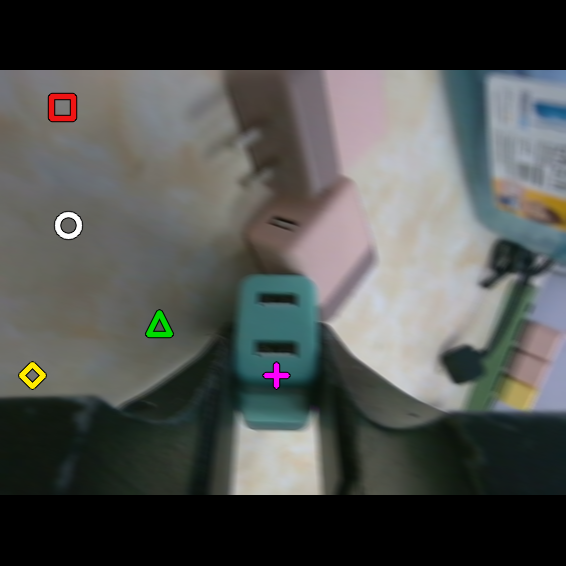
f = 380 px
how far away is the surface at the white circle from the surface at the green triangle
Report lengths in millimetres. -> The distance is about 44 mm.
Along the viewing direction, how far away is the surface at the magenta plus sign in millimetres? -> It's 112 mm away.
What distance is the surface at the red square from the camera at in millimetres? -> The camera is 88 mm from the surface at the red square.
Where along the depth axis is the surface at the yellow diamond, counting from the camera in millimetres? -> Approximately 104 mm.
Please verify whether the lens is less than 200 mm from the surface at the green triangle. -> yes
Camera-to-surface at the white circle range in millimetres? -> I'd estimate 97 mm.
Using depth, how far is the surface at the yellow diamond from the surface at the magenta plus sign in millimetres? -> approx 68 mm
